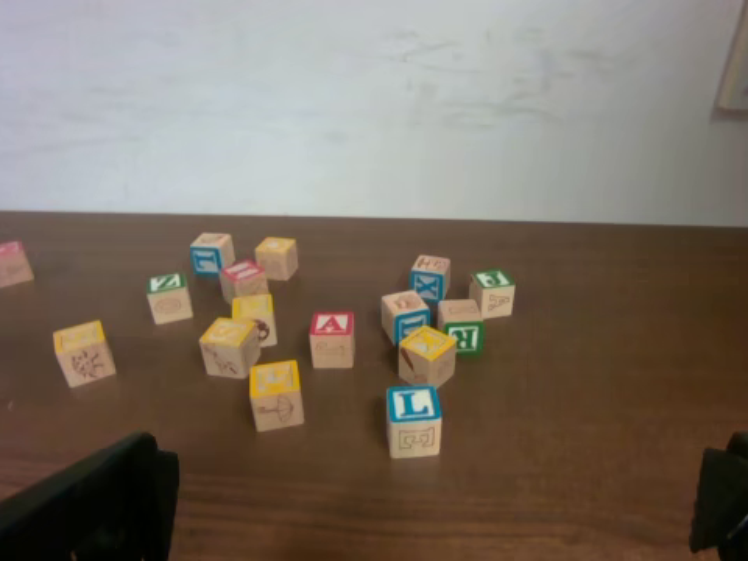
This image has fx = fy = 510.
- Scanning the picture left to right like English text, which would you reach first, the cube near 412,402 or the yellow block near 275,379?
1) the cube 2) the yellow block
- 2) the yellow block
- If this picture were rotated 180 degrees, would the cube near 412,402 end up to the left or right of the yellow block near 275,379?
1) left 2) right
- 1) left
